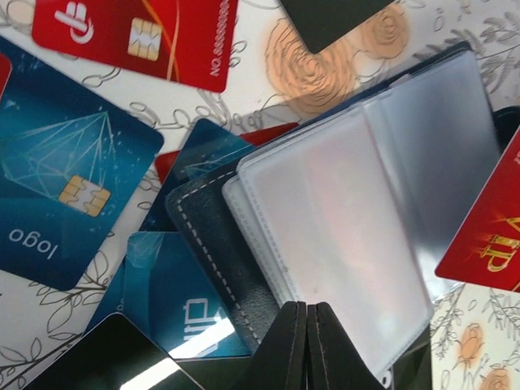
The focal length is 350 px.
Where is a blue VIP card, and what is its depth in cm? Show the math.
Location: (174, 309)
Opposite edges: (133, 235), (200, 357)
Span in the image = √((200 − 133)² + (357 − 235)²) = 139 px
Real span ≈ 4.6 cm
Depth = focal length × real span ÷ span in the image = 350 × 4.6 ÷ 139 = 11.6 cm
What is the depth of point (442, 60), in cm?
15.5
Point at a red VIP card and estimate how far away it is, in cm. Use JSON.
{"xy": [164, 38], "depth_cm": 10.9}
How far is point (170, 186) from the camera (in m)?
0.11
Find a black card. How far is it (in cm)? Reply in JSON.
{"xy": [324, 19], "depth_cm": 13.5}
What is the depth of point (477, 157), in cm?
16.3
